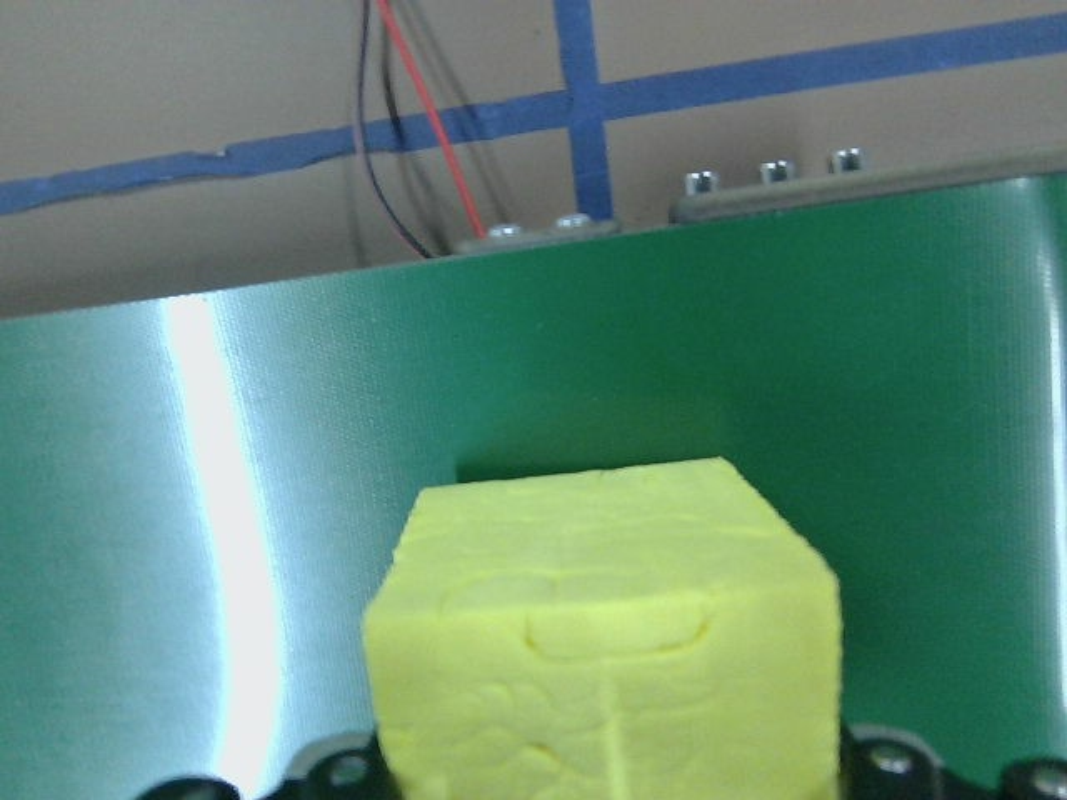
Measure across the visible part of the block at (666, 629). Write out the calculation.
Actual size ≈ 6.6 cm
Opposite edges: (362, 629), (841, 629)
Apparent size = 841 - 362 = 479 px
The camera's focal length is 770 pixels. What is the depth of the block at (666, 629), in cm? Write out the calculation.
Depth = focal length * actual size / apparent size = 770 * 6.6 / 479 = 10.6 cm
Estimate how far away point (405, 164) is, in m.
0.222
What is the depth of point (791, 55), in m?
0.207
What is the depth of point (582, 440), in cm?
15.9
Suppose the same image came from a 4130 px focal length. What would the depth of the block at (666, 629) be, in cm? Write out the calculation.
Depth = focal length * actual size / apparent size = 4130 * 6.6 / 479 = 56.9 cm
